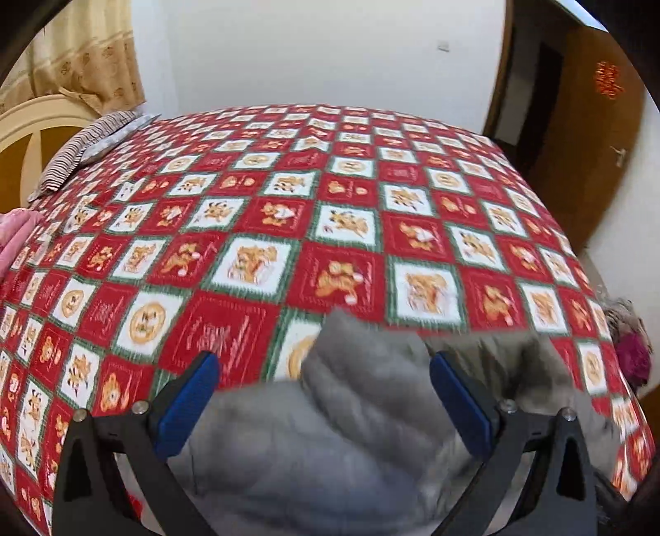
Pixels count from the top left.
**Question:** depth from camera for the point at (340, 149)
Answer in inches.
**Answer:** Its depth is about 19.1 inches.

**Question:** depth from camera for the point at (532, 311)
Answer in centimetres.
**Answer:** The depth is 23.6 centimetres.

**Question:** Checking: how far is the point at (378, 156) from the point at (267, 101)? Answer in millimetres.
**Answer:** Just about 1508 millimetres.

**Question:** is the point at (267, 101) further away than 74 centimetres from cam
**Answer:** yes

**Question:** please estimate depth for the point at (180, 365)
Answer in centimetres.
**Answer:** It's roughly 19.1 centimetres from the lens.

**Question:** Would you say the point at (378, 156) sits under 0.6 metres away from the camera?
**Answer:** yes

